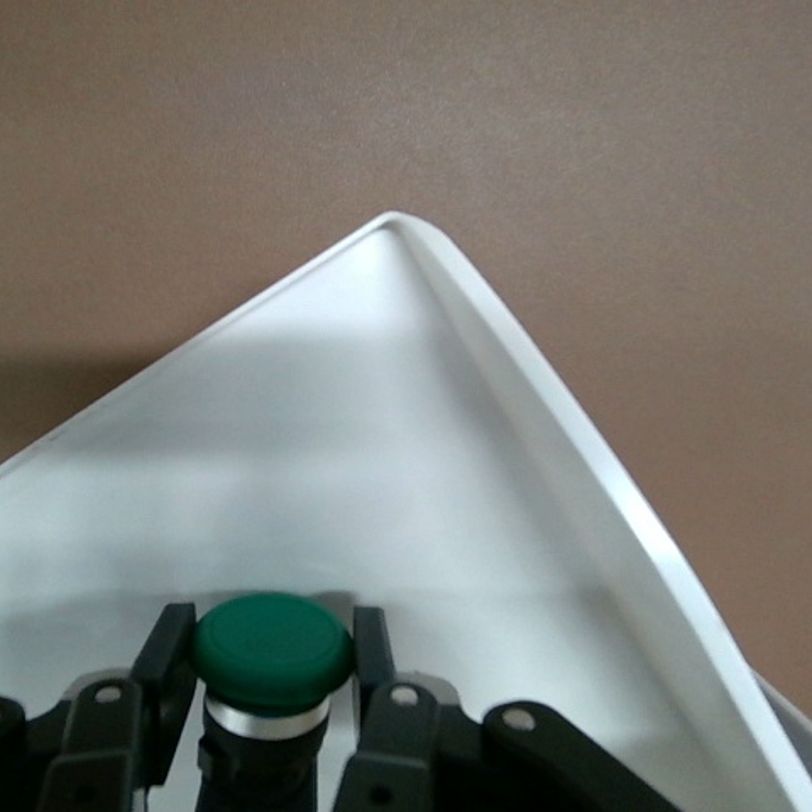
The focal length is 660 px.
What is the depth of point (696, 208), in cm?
22.8
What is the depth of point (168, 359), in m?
0.150
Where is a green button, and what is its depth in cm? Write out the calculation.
Pixel: (273, 652)
Opposite edges: (273, 594), (273, 714)
Size in the image = 714 − 594 = 120 px
Physical size ≈ 2.7 cm
Depth = focal length × physical size ÷ size in the image = 660 × 2.7 ÷ 120 = 14.9 cm
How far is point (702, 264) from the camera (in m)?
0.232
